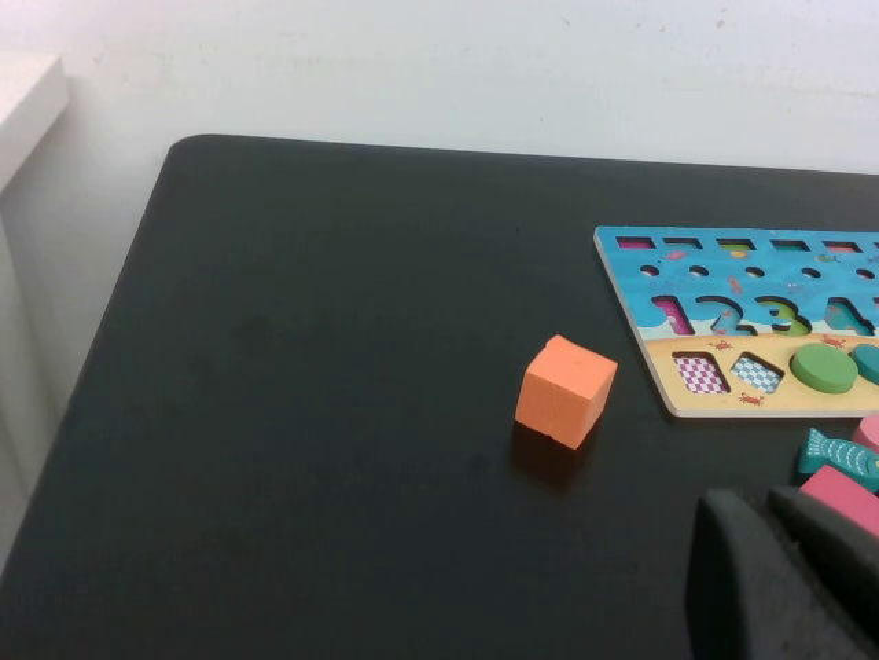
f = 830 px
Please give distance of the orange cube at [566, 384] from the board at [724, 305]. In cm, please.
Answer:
About 16.6 centimeters apart.
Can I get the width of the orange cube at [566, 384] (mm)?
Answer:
My estimate is 41 millimeters.
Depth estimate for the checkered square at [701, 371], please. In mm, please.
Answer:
445 millimeters or so.
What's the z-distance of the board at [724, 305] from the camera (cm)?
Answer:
It's about 49.8 centimeters away.
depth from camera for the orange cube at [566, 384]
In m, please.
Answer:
Depth: 0.381 meters.
